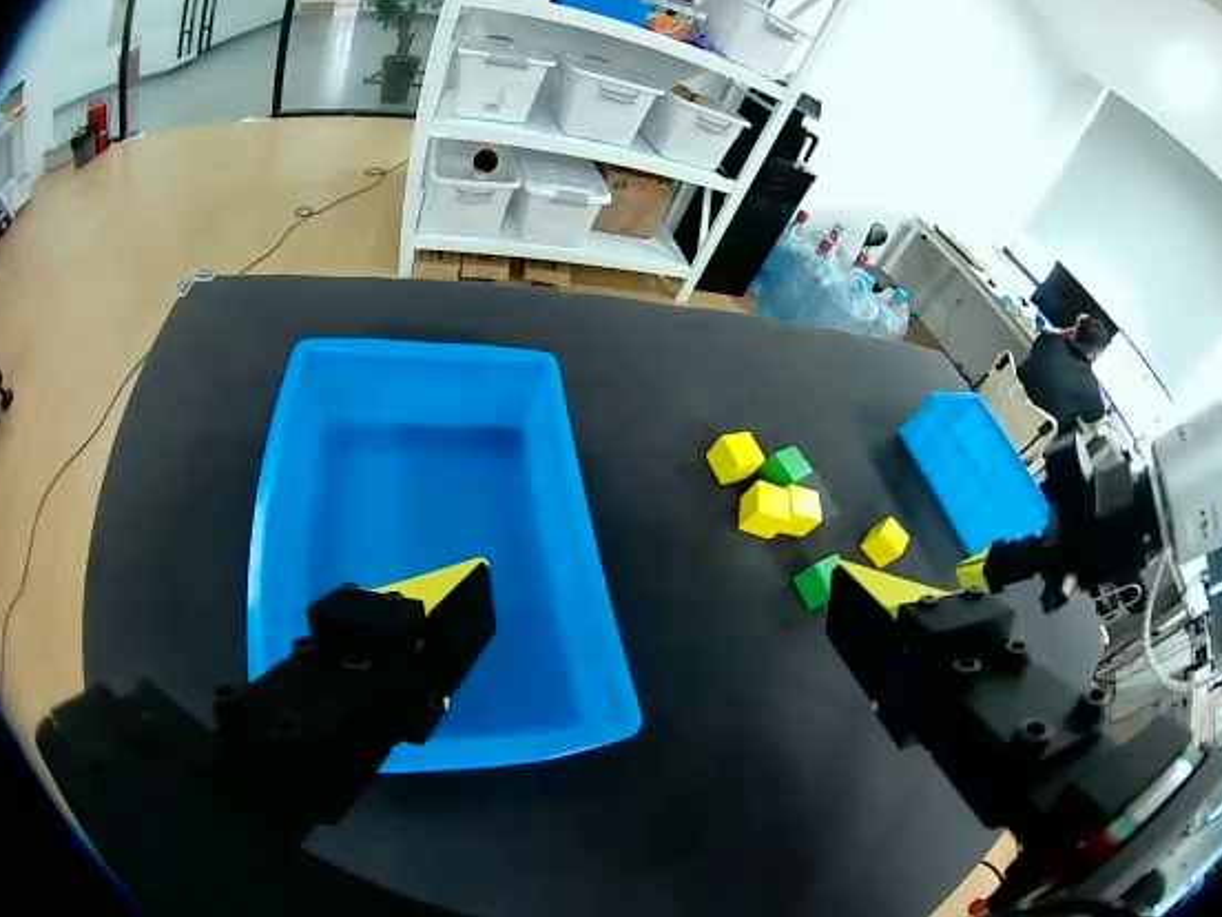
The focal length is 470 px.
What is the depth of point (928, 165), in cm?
224.0
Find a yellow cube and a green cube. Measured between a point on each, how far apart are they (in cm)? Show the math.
Yellow cube: pixel (733, 455), depth ≈ 36.4 cm
Green cube: pixel (786, 466), depth ≈ 37.7 cm
Gap across the image ≈ 4.9 cm
Depth gap = 37.7 - 36.4 = 1.3 cm
Straight-line distance = √(gap across the image² + depth gap²) = √(4.9² + 1.3²) = 5.1 cm
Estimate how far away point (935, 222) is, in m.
2.58
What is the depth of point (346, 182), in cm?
153.2
